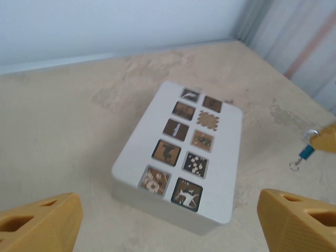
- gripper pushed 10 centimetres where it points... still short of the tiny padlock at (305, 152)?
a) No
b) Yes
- b
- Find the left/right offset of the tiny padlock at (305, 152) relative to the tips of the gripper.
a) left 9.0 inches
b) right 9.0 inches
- b
